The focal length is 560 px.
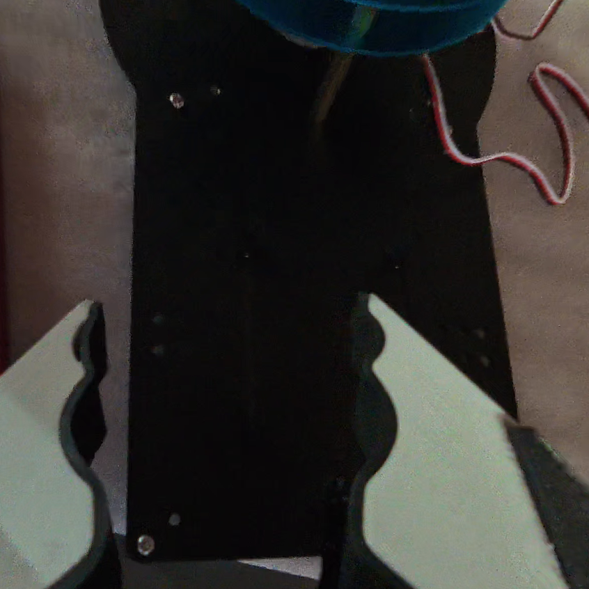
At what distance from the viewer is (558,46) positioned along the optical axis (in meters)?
0.277

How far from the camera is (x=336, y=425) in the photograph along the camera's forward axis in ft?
0.585

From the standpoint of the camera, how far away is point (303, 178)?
0.208 m

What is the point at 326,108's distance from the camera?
0.210m

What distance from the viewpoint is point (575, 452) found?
0.208 metres

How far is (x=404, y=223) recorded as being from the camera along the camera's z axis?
213 mm

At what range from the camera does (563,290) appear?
23.1 cm

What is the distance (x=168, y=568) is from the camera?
0.519 ft

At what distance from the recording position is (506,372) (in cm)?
20.2

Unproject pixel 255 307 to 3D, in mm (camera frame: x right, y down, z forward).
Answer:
(-14, 6, 185)
